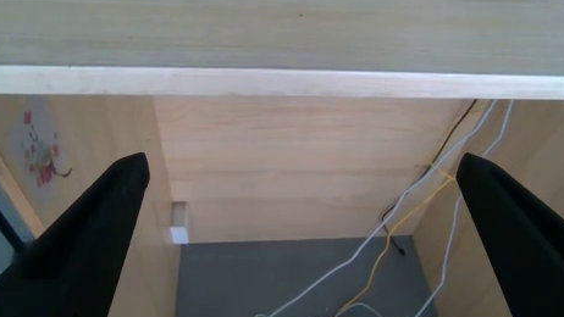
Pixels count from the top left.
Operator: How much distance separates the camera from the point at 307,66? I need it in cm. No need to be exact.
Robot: 26 cm
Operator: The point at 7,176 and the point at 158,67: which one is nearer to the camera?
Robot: the point at 158,67
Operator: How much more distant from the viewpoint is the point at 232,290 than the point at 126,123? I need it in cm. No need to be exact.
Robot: 47 cm
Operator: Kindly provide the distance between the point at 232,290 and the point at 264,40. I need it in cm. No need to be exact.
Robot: 95 cm
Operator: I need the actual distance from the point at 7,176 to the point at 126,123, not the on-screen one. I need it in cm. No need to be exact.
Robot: 27 cm
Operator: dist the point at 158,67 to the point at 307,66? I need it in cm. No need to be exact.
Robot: 9 cm
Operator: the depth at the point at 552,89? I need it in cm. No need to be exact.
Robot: 28 cm
